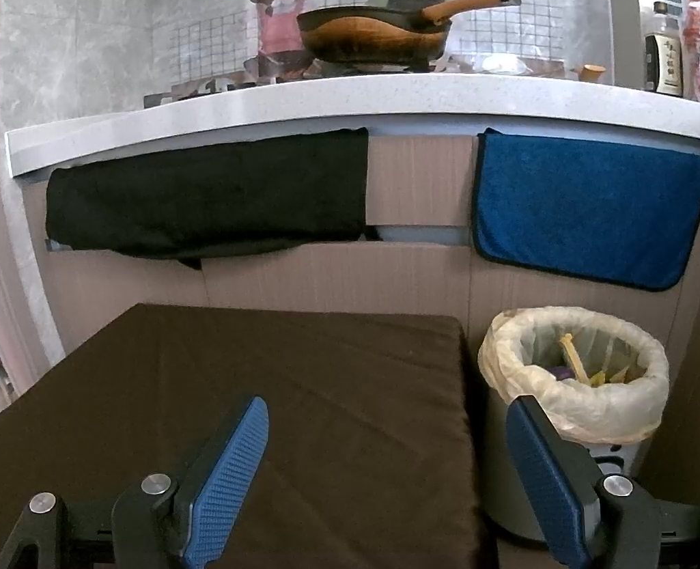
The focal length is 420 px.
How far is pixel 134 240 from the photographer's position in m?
0.659

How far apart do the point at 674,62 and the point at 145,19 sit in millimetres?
1469

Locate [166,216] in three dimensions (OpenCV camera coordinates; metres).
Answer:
(-0.301, -0.109, 0.634)

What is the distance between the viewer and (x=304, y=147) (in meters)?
0.567

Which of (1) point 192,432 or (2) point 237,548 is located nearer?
(2) point 237,548

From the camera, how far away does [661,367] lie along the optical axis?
15.49 inches

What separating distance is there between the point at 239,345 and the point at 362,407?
222 mm

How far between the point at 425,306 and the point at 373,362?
15.3cm

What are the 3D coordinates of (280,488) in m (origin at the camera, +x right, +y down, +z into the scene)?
(-0.064, 0.179, 0.338)

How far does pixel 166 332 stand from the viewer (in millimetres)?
617

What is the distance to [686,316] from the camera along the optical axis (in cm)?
53.6

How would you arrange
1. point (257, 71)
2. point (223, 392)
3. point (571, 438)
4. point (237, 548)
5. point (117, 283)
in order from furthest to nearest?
point (257, 71)
point (117, 283)
point (223, 392)
point (571, 438)
point (237, 548)

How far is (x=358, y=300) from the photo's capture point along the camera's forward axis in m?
0.650

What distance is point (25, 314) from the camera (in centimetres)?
75.9

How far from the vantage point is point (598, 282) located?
1.813ft

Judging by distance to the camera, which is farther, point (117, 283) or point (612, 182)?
point (117, 283)

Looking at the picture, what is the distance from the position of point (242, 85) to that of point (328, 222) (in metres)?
0.769

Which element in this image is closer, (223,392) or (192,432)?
(192,432)

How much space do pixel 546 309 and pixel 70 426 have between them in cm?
65.6

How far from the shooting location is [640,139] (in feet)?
1.527

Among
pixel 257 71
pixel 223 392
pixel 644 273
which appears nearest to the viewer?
pixel 223 392

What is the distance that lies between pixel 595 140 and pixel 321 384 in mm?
487

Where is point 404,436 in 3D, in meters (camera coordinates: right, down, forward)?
(0.052, 0.150, 0.394)
